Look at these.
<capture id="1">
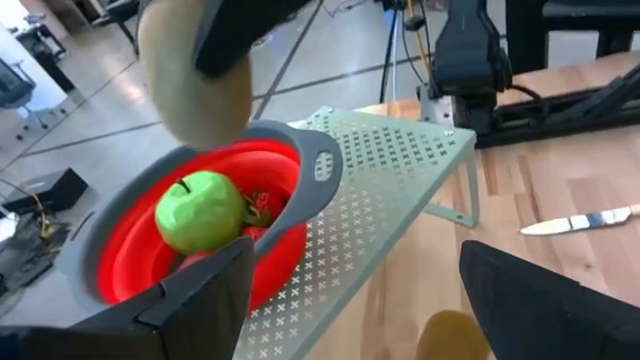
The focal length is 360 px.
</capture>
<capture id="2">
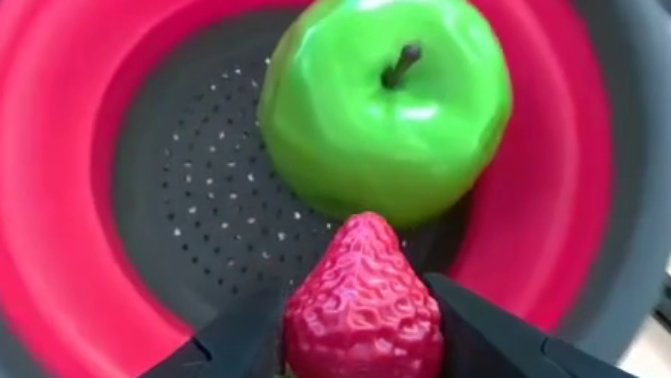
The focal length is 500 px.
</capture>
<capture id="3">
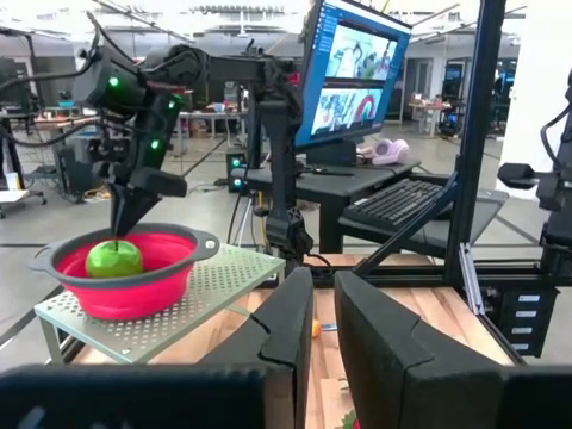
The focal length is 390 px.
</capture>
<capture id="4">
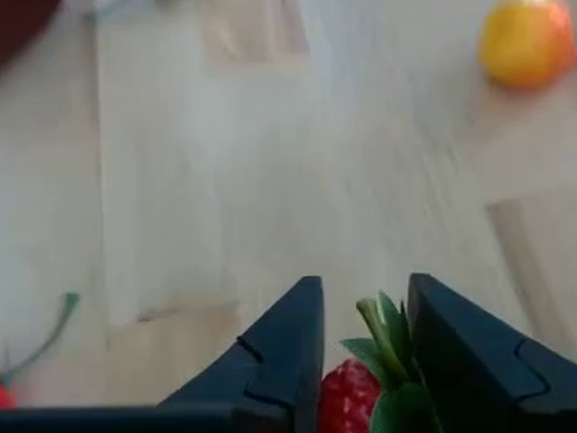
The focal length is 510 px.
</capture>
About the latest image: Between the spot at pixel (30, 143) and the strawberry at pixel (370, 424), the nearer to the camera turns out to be the strawberry at pixel (370, 424).
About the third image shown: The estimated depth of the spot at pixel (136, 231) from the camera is 0.517 metres.
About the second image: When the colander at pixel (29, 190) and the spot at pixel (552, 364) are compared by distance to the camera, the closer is the spot at pixel (552, 364).
